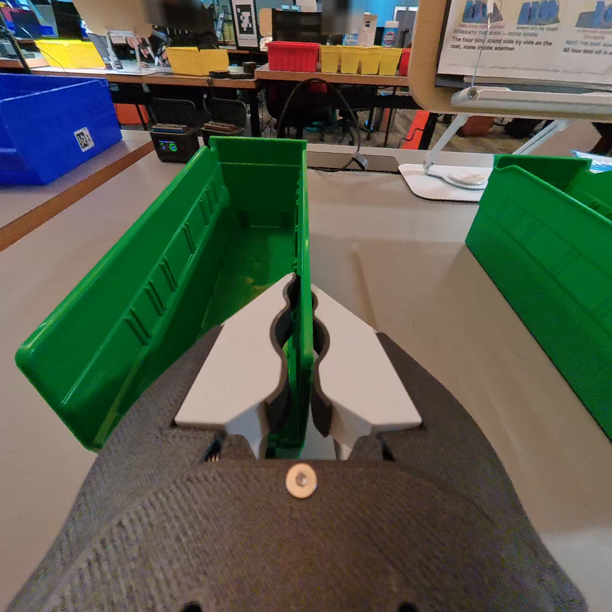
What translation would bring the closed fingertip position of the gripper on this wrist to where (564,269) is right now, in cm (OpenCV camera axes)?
(20.6, -1.5, 5.2)

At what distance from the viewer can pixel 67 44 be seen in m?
1.38

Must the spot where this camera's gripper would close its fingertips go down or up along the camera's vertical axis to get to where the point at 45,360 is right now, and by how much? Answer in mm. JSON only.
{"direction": "down", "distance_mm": 36}

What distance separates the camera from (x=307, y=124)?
204.4cm

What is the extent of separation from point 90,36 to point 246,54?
117.1cm

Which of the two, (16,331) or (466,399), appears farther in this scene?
(16,331)

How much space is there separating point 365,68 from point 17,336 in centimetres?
182.1

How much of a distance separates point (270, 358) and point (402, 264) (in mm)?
264

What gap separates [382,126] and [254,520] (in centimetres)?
464.5

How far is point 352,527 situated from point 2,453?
227mm

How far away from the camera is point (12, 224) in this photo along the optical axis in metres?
0.32

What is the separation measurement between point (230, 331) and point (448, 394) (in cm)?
7.3

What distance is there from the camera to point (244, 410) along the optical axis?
67mm

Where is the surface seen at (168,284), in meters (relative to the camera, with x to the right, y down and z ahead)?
(-0.096, -0.015, 0.178)

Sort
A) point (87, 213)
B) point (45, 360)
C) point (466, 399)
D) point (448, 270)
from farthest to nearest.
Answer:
point (87, 213) > point (448, 270) > point (466, 399) > point (45, 360)

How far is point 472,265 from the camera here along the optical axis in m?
0.31

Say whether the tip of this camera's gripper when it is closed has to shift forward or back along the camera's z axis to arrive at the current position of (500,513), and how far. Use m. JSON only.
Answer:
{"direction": "back", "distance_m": 0.103}

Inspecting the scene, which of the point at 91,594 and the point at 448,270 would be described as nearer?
the point at 91,594

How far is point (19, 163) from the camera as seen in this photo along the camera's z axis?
0.36m

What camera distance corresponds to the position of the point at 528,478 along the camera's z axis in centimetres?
15.8

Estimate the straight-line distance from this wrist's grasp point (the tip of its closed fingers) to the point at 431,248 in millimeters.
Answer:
248

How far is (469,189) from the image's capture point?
1.508 feet

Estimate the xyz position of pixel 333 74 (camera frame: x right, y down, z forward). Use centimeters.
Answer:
(14.2, -120.2, 133.5)

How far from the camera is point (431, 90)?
33.4 centimetres

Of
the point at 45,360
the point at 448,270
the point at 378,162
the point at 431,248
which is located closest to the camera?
the point at 45,360

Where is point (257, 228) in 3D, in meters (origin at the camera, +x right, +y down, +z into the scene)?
(-0.064, -0.102, 0.338)

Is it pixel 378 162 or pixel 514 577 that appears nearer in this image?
pixel 514 577
